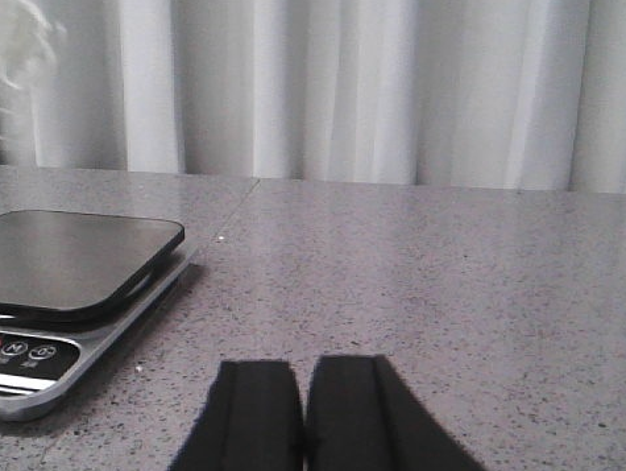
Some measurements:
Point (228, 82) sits 728 millimeters from the camera.
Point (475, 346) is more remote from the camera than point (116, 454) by 101 millimeters.
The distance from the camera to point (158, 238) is 421 millimeters.
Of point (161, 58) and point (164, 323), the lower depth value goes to point (164, 323).
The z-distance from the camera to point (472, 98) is 700 millimeters.
